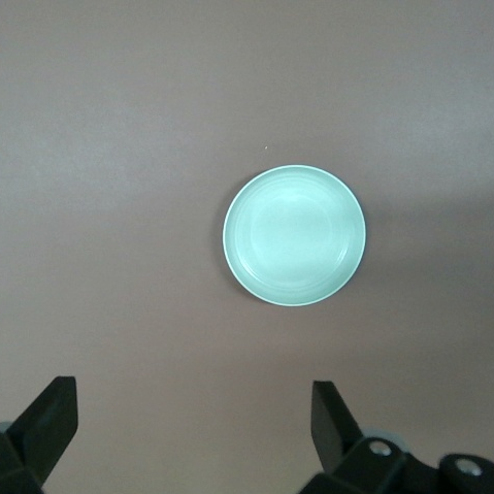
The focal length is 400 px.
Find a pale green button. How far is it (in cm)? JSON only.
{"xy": [293, 226], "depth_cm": 52.7}
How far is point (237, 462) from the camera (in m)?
0.580
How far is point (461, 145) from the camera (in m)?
0.502
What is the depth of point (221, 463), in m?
0.581
